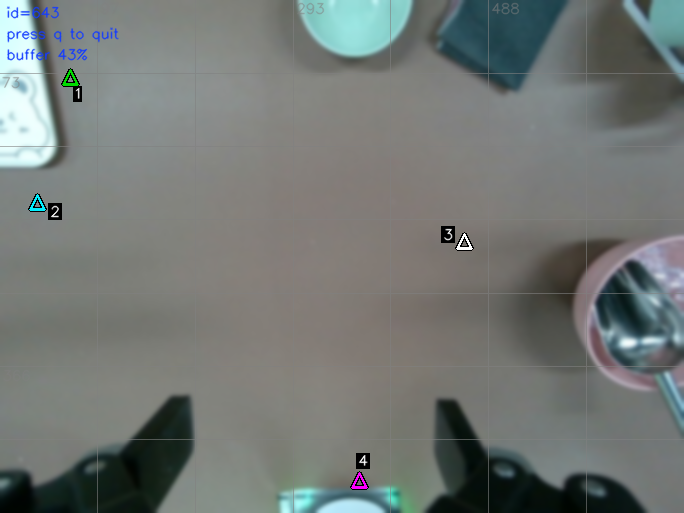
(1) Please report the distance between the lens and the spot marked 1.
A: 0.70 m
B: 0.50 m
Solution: B
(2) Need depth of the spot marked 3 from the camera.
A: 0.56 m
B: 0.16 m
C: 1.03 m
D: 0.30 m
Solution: A
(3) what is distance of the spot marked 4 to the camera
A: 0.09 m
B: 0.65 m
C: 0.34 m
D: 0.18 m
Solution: B
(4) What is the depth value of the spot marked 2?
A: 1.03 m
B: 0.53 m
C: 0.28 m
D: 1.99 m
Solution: B
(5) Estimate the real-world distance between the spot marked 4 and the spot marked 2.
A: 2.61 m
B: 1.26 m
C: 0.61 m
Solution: C
